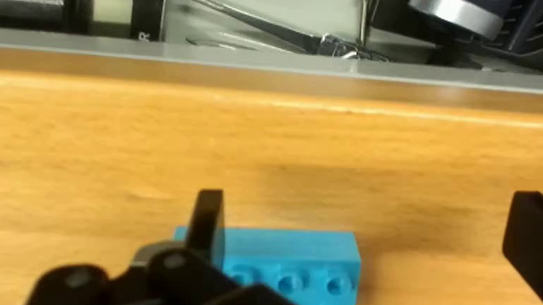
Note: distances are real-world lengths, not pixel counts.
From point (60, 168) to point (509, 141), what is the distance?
0.154m

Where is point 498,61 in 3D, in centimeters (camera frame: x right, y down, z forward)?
(13.3, -5.3, 30.9)

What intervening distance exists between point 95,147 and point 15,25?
0.519 ft

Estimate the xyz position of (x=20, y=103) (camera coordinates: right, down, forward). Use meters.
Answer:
(-0.082, -0.016, 0.172)

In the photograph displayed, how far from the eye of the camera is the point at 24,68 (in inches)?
6.91

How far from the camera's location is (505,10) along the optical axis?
0.257m

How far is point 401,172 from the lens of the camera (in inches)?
7.11

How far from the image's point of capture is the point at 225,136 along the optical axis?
176 millimetres

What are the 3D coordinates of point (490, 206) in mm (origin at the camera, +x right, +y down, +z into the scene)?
(79, 19, 185)

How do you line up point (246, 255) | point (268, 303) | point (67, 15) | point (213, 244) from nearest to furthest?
point (268, 303), point (213, 244), point (246, 255), point (67, 15)

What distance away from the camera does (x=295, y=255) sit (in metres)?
0.168

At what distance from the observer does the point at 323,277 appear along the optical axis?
6.61 inches

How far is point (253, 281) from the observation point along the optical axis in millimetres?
165

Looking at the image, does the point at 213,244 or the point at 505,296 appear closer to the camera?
the point at 213,244

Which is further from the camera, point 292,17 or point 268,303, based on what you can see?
point 292,17

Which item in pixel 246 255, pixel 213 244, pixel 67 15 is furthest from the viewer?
pixel 67 15

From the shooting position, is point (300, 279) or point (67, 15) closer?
point (300, 279)

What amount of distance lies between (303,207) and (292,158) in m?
0.019

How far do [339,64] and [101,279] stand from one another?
15.4 centimetres

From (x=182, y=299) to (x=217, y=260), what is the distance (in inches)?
1.47

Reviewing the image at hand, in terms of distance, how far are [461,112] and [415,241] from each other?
0.050 metres

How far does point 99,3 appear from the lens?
292 millimetres

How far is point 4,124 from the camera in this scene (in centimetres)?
17.4
